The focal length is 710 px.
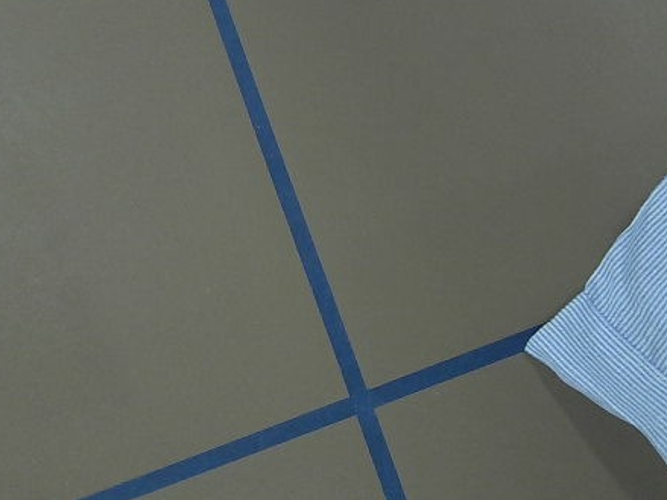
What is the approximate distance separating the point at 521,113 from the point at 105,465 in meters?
0.296

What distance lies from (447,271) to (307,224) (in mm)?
81

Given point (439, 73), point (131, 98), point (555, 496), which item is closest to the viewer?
point (555, 496)

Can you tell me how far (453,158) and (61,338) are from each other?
24.1 cm

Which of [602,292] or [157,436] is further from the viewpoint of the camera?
[157,436]

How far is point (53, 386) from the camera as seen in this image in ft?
1.327

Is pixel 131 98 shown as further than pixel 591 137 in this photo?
Yes

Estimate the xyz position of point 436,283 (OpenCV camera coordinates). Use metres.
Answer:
(0.055, 0.018, 0.375)

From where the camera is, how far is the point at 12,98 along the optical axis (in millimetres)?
433

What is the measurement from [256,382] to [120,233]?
4.56 inches

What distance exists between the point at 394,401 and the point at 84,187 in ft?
0.707

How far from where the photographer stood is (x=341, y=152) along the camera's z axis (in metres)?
0.393

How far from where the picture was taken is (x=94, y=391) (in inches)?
15.75

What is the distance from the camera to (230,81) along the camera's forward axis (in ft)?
1.346

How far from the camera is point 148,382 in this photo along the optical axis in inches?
15.56

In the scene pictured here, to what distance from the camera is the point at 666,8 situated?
372 mm

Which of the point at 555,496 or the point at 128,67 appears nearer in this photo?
the point at 555,496

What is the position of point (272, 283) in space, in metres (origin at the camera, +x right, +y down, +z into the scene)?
(-0.033, 0.018, 0.390)

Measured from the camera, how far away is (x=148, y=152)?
0.413 meters

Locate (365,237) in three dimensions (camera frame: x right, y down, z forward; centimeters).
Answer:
(1.7, -0.7, 38.5)

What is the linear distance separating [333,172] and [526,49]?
127 millimetres

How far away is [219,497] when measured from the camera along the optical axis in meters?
0.380

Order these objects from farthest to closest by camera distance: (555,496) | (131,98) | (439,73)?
(131,98) → (439,73) → (555,496)
